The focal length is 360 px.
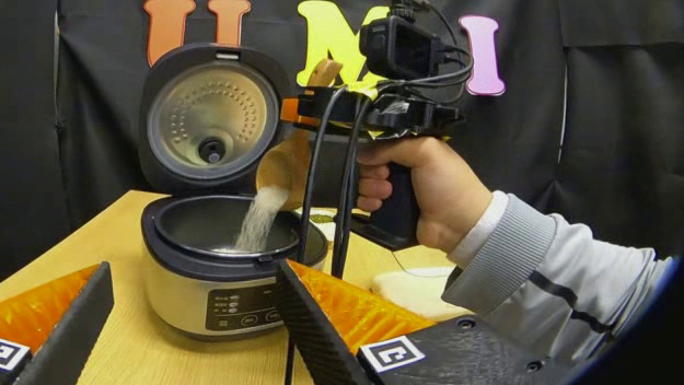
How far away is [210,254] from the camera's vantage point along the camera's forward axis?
0.340 metres

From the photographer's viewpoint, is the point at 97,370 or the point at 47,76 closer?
the point at 97,370

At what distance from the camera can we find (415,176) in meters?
0.302

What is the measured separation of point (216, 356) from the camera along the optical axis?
35.1 cm

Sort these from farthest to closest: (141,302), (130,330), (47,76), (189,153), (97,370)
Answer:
(47,76)
(189,153)
(141,302)
(130,330)
(97,370)

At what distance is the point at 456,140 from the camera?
1.037 metres

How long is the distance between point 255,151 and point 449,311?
0.410m

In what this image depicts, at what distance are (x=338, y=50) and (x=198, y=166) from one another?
638 millimetres

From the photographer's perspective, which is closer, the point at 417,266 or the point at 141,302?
the point at 141,302

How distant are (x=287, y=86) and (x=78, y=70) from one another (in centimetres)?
70.4

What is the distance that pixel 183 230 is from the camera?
43.1cm

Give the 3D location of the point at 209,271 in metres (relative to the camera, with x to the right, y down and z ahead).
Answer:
(-0.122, 0.093, 0.322)

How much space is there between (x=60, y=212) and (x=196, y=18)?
0.785 meters

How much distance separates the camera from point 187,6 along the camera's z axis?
29.69 inches

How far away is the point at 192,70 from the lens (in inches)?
14.69

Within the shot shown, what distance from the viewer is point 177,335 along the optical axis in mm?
365

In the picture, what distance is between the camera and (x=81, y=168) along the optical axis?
2.600ft

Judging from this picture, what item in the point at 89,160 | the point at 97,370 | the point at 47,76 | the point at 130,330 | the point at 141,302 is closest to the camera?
the point at 97,370

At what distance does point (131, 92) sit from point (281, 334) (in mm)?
790

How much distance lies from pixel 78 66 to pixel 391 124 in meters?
0.913

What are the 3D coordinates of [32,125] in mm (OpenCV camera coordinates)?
(-795, -166, 632)

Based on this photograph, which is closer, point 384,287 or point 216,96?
point 216,96

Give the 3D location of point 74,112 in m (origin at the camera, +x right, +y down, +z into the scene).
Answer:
(-0.731, -0.232, 0.736)
